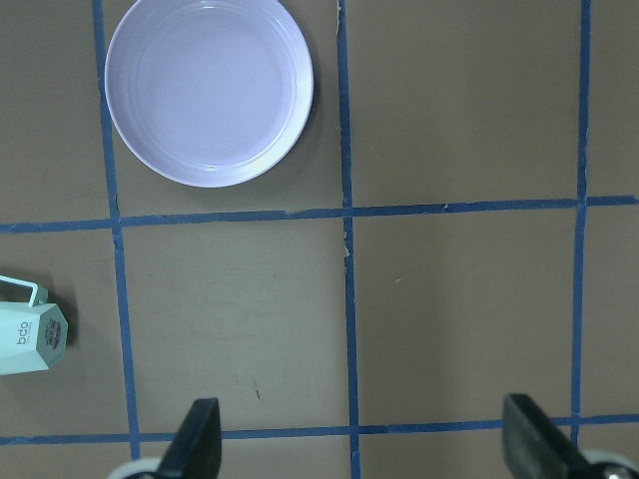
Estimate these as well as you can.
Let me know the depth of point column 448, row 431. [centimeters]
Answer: 50.6 cm
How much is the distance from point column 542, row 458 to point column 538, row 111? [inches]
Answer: 16.8 in
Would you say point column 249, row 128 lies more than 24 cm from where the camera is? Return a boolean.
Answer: true
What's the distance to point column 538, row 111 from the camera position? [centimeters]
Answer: 46.6 cm
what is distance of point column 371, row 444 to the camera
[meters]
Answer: 0.508 m
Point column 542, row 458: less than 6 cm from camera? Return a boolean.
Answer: false
